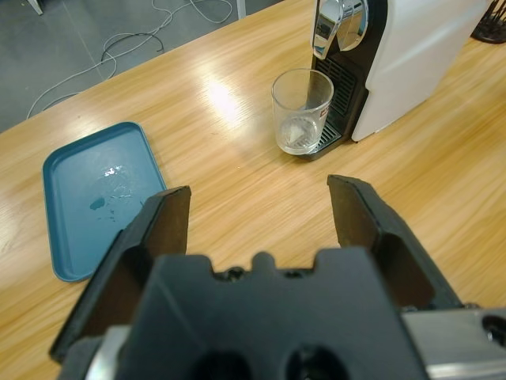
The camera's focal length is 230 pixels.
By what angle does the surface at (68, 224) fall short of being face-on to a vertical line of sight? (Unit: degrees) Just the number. 1
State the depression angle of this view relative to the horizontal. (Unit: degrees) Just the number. 61
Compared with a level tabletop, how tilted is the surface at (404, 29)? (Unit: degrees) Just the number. 86
